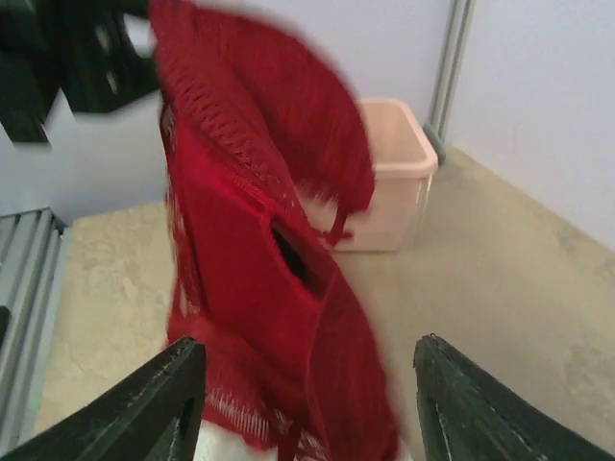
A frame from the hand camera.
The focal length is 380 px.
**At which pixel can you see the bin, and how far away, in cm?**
(390, 173), 40.4 cm

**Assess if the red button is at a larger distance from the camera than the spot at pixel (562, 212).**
This image doesn't seem to have a red button in it.

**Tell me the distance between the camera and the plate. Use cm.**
I'd need a view that shows the plate, and this one doesn't.

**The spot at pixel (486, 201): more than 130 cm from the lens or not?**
No

